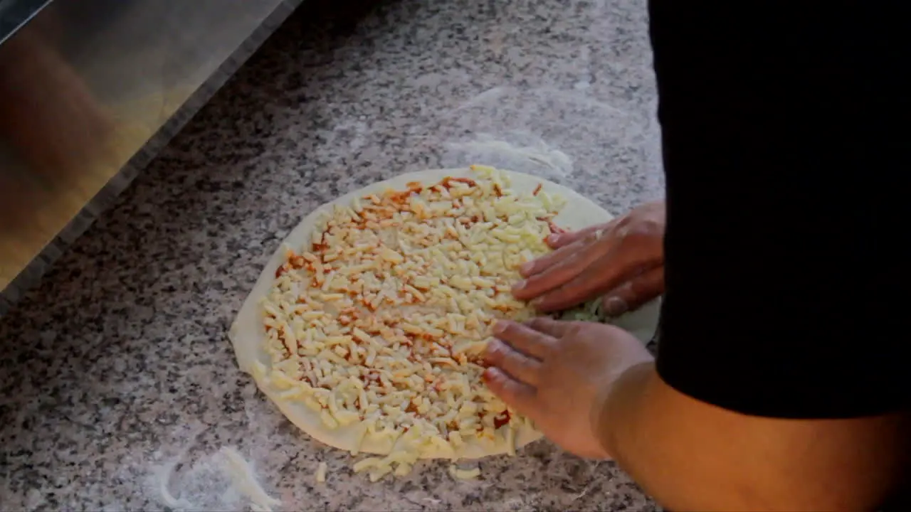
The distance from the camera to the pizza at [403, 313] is 119 cm.
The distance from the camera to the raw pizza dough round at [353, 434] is 111 cm.
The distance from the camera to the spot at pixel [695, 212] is 76 cm.
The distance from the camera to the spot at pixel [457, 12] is 151 cm.
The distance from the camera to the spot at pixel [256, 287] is 122 cm.
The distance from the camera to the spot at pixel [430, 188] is 128 cm.
